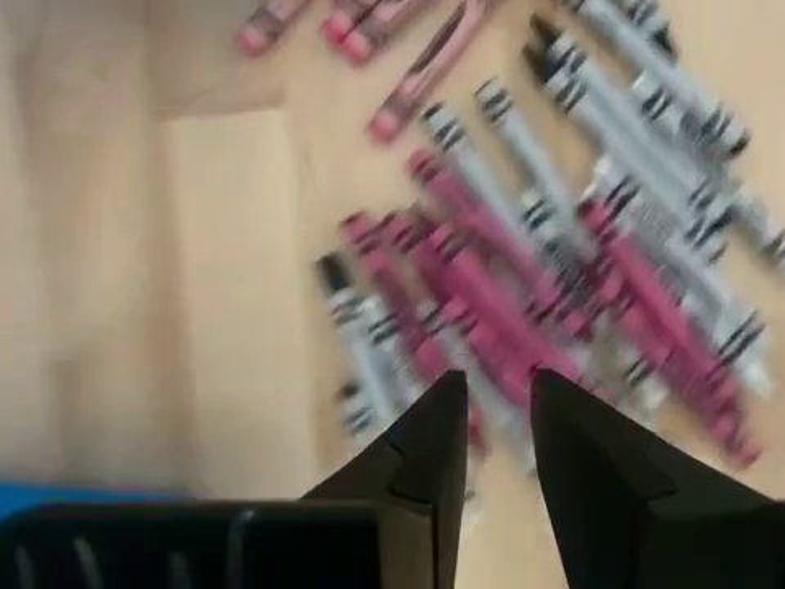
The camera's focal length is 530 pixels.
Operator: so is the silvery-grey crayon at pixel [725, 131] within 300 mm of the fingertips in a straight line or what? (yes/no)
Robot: Yes.
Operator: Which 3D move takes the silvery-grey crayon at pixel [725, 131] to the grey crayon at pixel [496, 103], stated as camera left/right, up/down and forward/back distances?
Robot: Left: 74 mm, then up: 9 mm, then forward: 1 mm.
